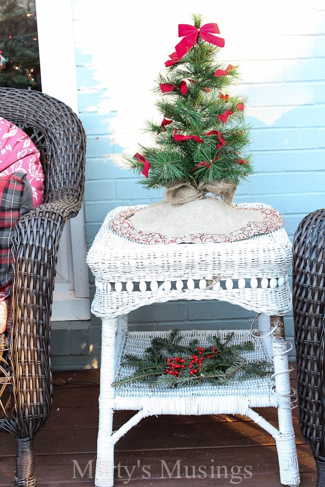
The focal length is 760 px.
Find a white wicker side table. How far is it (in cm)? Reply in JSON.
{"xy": [192, 281], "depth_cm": 164.7}
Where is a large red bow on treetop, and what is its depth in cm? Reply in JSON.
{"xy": [194, 35], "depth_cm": 173.8}
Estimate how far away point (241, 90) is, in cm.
220.1
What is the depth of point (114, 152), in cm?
223.2
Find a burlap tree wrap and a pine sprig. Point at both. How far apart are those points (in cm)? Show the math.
Burlap tree wrap: pixel (198, 191), depth ≈ 181.6 cm
Pine sprig: pixel (193, 363), depth ≈ 185.0 cm
Offset across the image ≈ 41.3 cm
Depth offset = 185.0 - 181.6 = 3.4 cm
Total distance = √(offset across the image² + depth offset²) = √(41.3² + 3.4²) = 41.4 cm
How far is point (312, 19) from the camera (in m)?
2.169
